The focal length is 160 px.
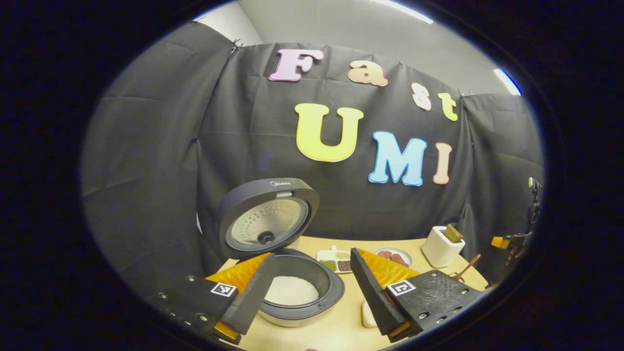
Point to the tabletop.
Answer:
[341,326]

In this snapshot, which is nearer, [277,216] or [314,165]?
[277,216]

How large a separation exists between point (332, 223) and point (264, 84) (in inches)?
39.34

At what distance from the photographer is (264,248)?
14.43 inches

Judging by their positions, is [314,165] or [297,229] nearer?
[297,229]

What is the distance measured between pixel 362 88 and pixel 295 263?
1010 millimetres

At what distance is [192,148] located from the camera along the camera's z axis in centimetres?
64.4

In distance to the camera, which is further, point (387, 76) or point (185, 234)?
point (387, 76)

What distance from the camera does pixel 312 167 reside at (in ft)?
2.606

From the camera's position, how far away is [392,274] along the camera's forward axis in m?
0.084

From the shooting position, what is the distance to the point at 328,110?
29.59 inches

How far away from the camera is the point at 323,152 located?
0.779 m

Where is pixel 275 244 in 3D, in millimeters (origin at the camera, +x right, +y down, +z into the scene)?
(-101, 204, 388)

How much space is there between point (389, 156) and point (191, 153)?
108.0 centimetres

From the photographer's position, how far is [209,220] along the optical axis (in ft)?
2.493

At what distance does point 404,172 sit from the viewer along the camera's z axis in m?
0.811

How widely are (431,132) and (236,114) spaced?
1.207 m

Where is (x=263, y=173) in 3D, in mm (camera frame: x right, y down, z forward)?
(-255, -36, 794)
